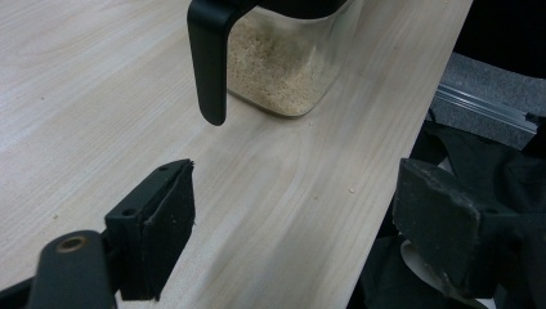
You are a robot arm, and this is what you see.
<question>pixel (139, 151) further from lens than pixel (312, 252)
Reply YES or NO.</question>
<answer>YES.</answer>
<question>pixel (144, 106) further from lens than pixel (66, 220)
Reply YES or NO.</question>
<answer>YES.</answer>
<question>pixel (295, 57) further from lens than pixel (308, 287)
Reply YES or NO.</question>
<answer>YES.</answer>
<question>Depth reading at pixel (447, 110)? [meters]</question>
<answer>0.982 m.</answer>
